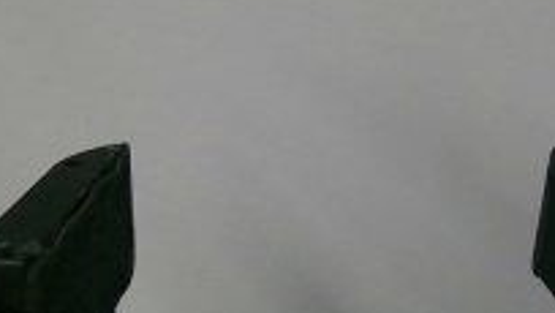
Question: Depth reading at the surface at (x=199, y=77)?
(A) 23.4 cm
(B) 11.9 cm
(C) 46.0 cm
Answer: A

Question: Depth reading at the surface at (x=42, y=235)?
(A) 7.0 cm
(B) 12.6 cm
Answer: A

Question: Depth reading at the surface at (x=444, y=153)?
(A) 6.9 cm
(B) 11.6 cm
(C) 4.1 cm
(D) 19.4 cm
Answer: D

Question: Depth reading at the surface at (x=472, y=12)?
(A) 56.4 cm
(B) 35.9 cm
(C) 22.8 cm
(D) 14.5 cm
Answer: C

Question: Depth reading at the surface at (x=251, y=311)?
(A) 8.4 cm
(B) 17.5 cm
Answer: B

